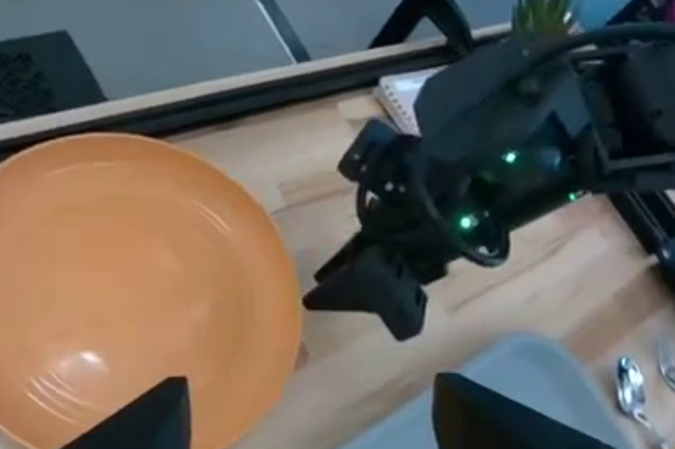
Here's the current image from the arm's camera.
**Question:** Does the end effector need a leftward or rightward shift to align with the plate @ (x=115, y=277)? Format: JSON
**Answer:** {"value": "left"}

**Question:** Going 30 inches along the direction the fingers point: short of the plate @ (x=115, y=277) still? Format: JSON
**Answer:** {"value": false}

